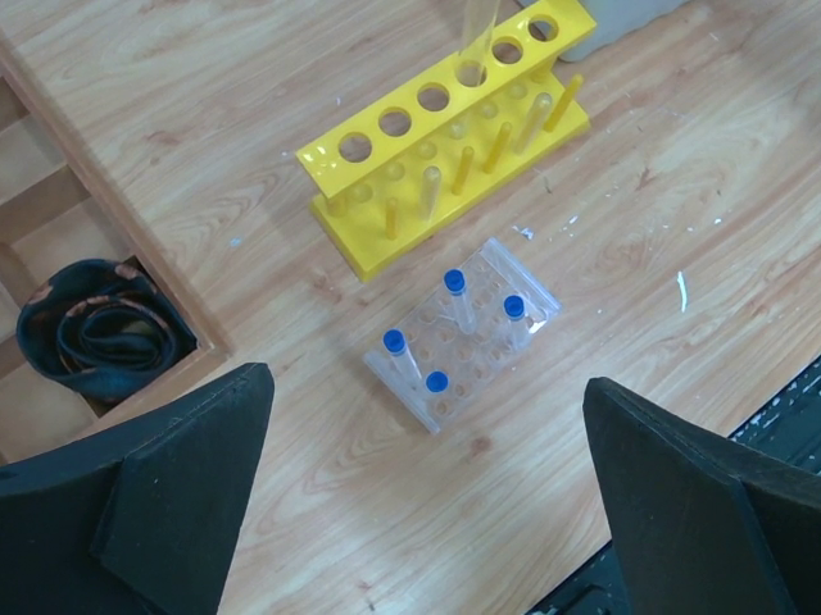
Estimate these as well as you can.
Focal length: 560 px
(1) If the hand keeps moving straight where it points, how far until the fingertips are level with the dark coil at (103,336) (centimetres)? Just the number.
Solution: 13.8
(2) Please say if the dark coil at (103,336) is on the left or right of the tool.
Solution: left
